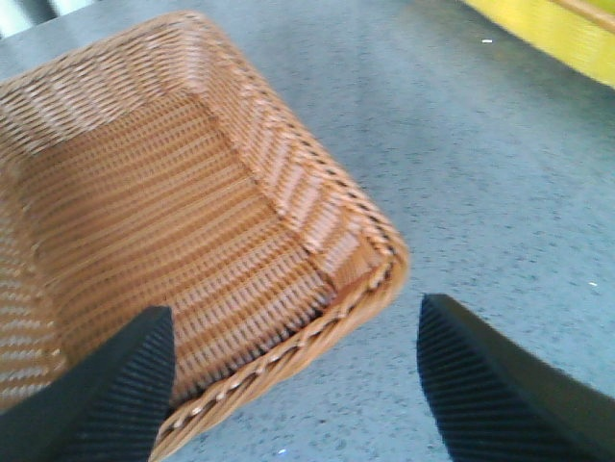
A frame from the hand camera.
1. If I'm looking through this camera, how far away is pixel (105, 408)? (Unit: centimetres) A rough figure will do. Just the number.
8
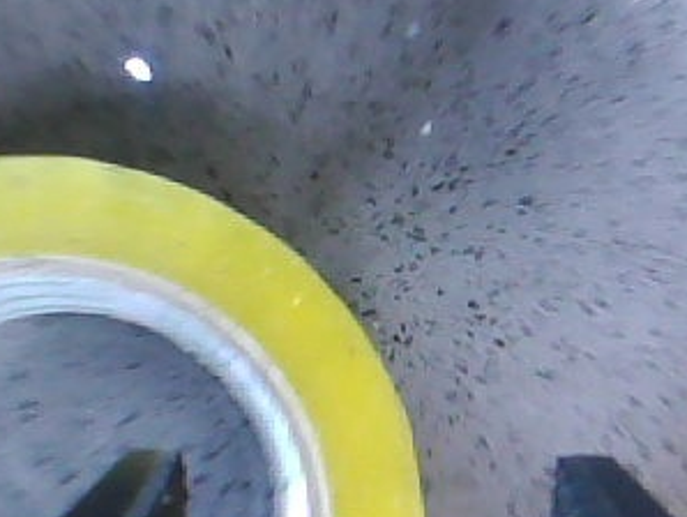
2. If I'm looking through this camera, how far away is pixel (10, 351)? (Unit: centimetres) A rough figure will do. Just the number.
21
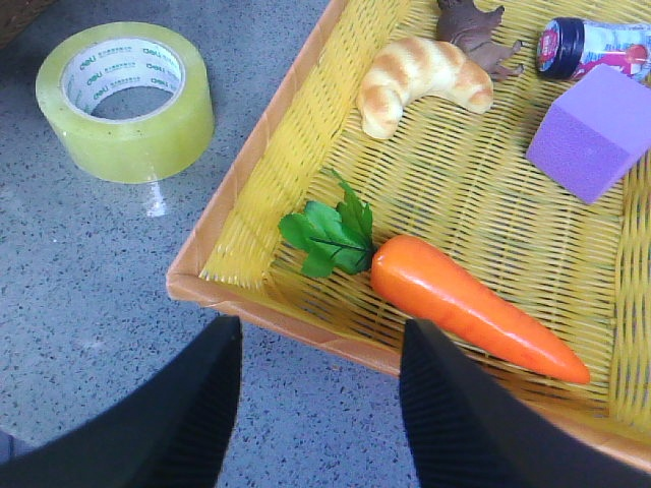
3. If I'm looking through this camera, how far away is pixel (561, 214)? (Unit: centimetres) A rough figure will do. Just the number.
36
